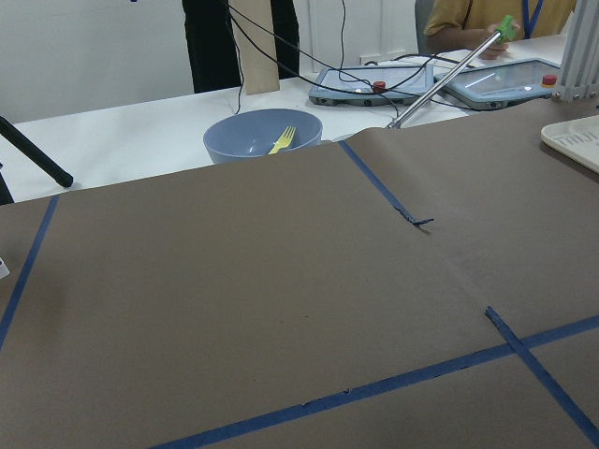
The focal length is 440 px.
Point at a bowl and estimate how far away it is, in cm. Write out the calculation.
Position in the image: (244, 136)
Opposite edges: (204, 143), (320, 121)
Apparent size = sqrt((320 - 204)^2 + (143 - 121)^2) = 118 px
Actual size: about 19.6 cm
Distance from the camera = focal length * actual size / apparent size = 440 * 19.6 / 118 = 73.1 cm
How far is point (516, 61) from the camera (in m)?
1.11
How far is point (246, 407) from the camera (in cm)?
30.3
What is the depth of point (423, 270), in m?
0.40
